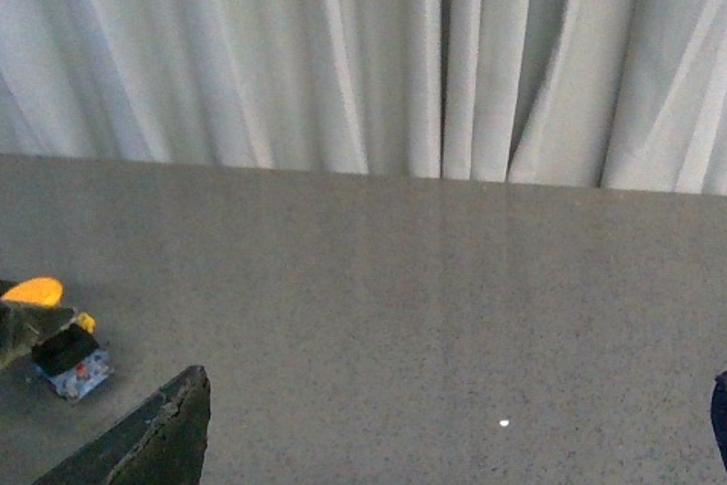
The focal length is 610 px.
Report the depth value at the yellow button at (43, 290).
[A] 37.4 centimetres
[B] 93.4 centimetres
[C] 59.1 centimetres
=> [A] 37.4 centimetres
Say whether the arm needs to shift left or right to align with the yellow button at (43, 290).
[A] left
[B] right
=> [A] left
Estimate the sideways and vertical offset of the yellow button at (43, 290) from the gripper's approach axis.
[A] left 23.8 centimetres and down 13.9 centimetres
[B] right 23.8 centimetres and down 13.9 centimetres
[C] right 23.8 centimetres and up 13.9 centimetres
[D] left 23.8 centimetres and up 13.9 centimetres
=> [A] left 23.8 centimetres and down 13.9 centimetres
